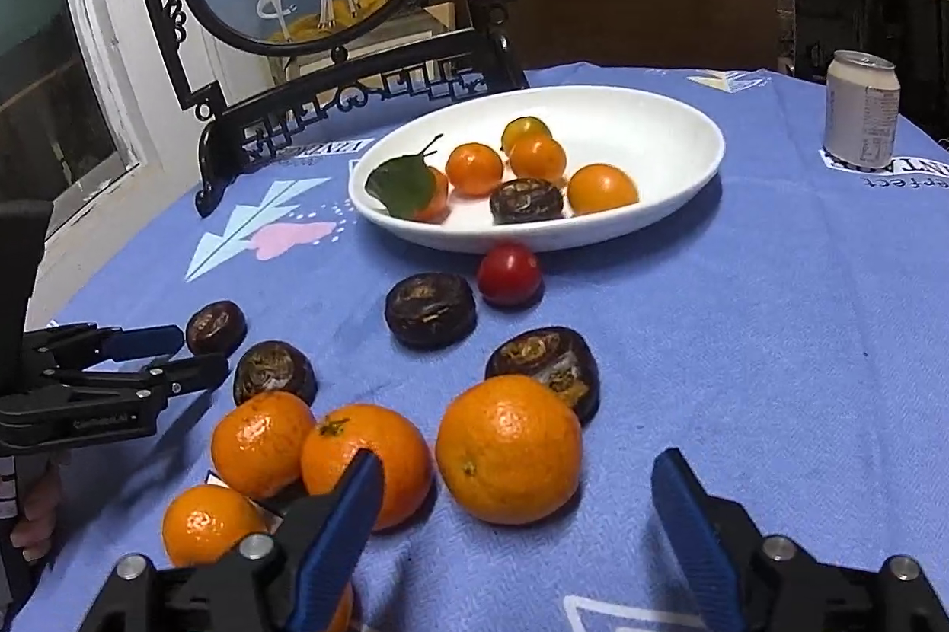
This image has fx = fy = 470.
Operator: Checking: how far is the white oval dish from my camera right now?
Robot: 32.2 centimeters
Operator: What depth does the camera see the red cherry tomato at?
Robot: 21.0 centimeters
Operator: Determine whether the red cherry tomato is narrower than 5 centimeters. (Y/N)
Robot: Y
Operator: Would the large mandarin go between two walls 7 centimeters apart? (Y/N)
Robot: Y
